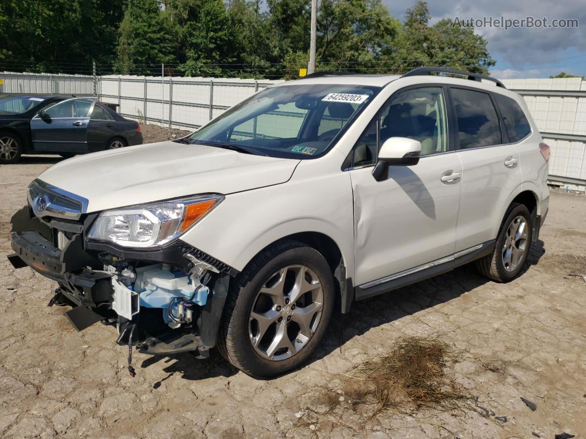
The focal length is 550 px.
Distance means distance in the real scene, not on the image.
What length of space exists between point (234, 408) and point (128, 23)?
5430cm

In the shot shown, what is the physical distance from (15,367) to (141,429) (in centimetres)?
109

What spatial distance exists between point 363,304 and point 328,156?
5.62 ft

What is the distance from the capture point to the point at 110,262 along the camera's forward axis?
9.81 ft

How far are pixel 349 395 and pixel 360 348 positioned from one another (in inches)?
25.8

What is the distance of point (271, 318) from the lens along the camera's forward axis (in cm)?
328

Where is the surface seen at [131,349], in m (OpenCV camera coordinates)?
(-0.88, 0.71, 3.04)

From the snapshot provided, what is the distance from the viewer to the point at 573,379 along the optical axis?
3.65 meters

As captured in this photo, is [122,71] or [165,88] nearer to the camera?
[165,88]

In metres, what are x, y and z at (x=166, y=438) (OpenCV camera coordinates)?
(-0.65, 1.12, 2.85)

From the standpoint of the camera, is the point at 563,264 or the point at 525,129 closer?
the point at 525,129

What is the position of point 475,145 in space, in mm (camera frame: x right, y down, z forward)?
(1550, -629, 4685)

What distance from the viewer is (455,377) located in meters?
3.58

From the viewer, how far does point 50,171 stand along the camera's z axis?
3683 mm

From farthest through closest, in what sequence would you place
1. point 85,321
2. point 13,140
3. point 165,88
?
point 165,88 > point 13,140 > point 85,321

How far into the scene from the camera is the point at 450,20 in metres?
66.7

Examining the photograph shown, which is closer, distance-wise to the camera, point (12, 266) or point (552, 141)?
point (12, 266)

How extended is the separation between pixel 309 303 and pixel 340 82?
1.77 meters

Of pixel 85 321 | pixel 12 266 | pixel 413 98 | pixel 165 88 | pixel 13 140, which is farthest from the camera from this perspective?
pixel 165 88

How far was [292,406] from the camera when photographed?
10.5ft

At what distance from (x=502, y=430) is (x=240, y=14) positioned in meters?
58.1

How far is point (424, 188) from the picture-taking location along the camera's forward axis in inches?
160

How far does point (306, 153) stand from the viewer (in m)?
3.59
